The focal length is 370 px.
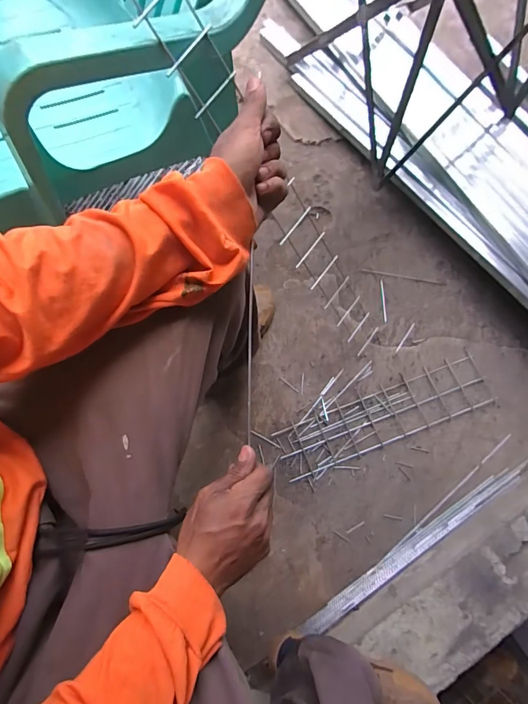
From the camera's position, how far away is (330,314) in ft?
2.992

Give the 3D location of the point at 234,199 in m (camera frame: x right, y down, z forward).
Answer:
(-0.028, -0.135, 0.352)

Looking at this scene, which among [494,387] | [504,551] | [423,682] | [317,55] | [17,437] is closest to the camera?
[17,437]

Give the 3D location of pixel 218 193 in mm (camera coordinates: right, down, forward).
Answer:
(-41, -137, 344)

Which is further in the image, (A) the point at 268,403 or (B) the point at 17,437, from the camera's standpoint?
(A) the point at 268,403

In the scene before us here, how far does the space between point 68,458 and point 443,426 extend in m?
0.767

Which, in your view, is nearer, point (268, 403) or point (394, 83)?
point (268, 403)

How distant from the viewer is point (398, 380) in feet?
2.848

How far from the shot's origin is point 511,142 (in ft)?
3.348

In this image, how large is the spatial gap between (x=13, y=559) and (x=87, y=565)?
0.198ft

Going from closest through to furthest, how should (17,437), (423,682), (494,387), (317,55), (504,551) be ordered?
(17,437)
(423,682)
(504,551)
(494,387)
(317,55)

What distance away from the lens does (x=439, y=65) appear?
107.7 centimetres

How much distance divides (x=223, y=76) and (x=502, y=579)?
915 mm

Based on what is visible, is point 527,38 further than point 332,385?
Yes

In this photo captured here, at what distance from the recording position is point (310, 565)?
28.59 inches

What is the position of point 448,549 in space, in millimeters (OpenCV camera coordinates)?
(358, 389, 706)

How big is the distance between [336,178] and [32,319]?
954 mm

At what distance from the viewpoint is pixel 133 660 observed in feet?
0.830

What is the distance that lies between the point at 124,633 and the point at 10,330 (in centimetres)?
25.8

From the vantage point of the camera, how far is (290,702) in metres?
0.430

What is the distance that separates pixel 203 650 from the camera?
0.289m

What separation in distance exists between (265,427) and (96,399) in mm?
517

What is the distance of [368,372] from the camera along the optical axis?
2.859 feet
